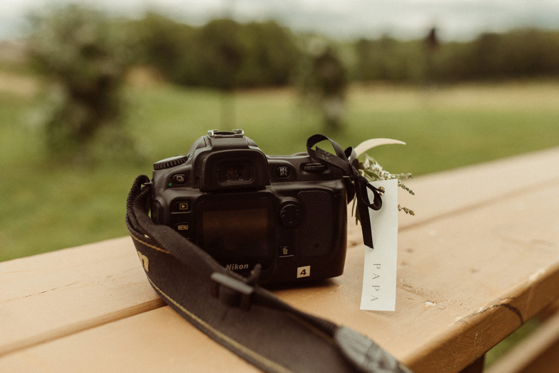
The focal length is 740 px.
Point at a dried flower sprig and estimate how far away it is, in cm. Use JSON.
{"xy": [379, 172], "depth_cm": 53.9}
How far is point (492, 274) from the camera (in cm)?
56.2
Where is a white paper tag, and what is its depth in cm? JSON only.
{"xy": [381, 252], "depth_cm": 51.7}
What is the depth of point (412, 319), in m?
0.486
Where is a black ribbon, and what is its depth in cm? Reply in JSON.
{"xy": [354, 178], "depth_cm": 51.7}
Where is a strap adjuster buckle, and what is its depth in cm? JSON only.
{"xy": [231, 290], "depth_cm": 45.4}
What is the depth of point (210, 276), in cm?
46.4
